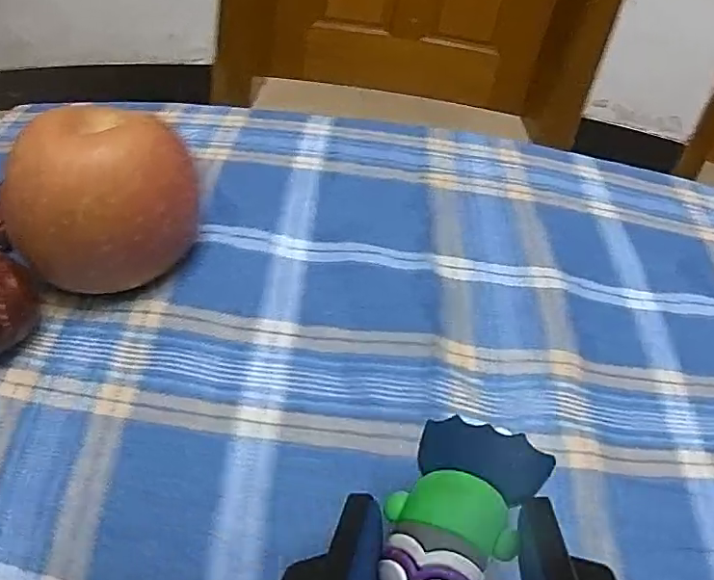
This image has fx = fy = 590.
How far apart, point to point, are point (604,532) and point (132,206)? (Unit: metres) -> 0.181 metres
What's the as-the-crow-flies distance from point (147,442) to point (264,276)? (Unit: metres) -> 0.081 metres
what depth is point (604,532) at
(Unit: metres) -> 0.155 metres
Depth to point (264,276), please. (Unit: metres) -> 0.224 metres
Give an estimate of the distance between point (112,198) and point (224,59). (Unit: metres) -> 1.408 metres
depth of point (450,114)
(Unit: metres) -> 1.661 metres
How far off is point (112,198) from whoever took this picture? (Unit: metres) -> 0.180 metres
